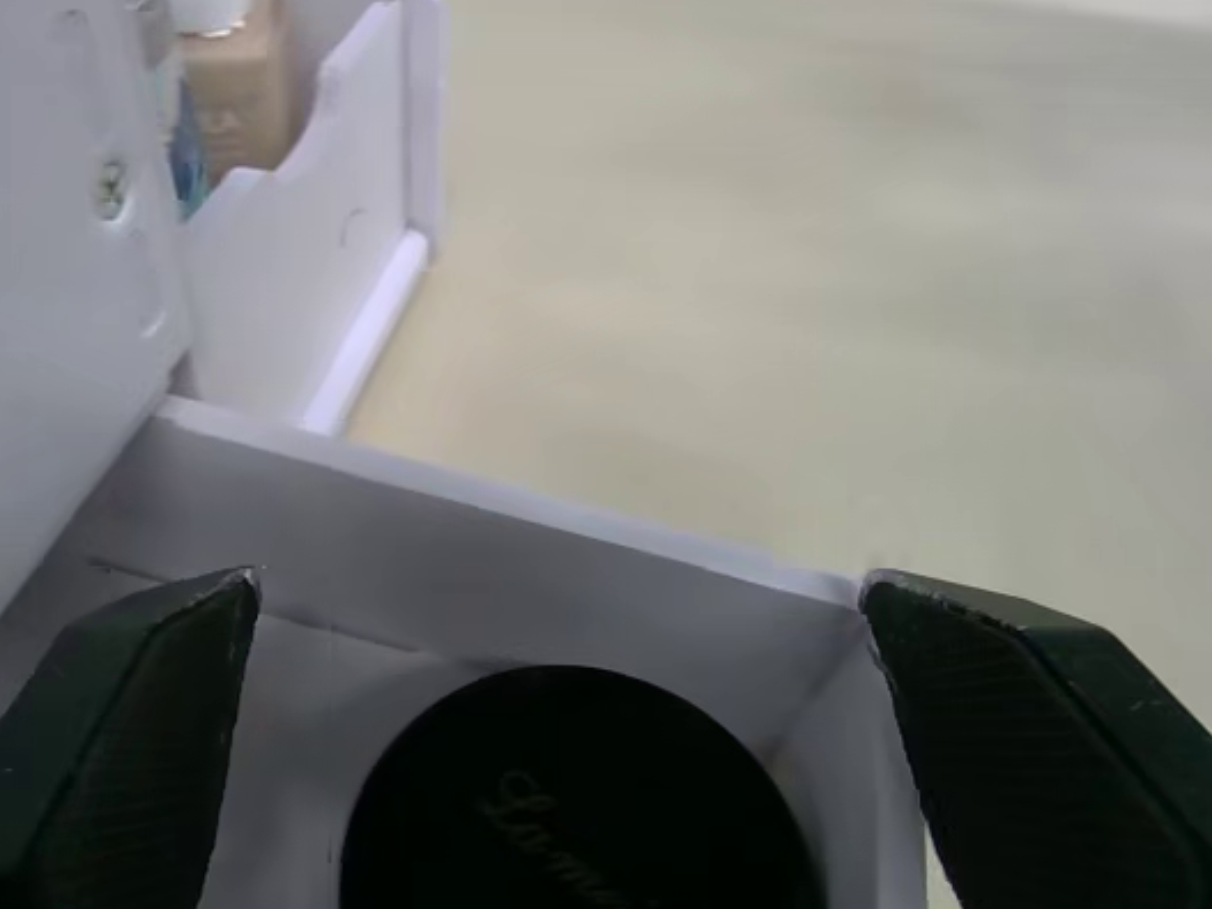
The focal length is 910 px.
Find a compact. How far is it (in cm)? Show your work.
Position in the image: (583, 894)
Endpoints: (341, 875), (812, 875)
Size in the image = 812 − 341 = 471 px
Real size ≈ 4.7 cm
Depth = focal length × real size ÷ size in the image = 910 × 4.7 ÷ 471 = 9.1 cm
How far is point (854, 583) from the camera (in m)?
0.104
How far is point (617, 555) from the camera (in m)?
0.115
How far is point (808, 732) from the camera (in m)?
0.104
